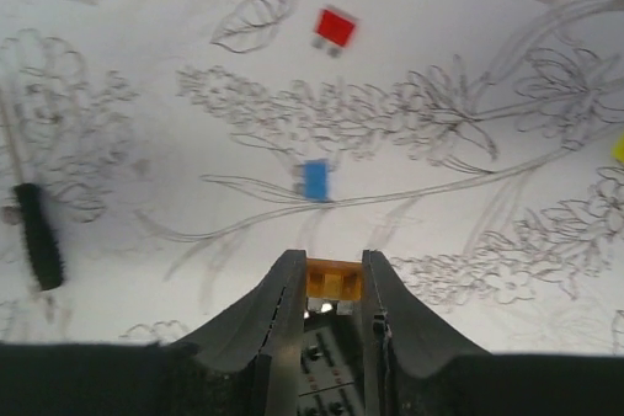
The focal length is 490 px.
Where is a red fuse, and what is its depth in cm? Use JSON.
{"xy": [336, 26], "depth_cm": 23.7}
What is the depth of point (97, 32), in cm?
29.6
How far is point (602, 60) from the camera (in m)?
0.199
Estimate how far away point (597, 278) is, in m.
0.211
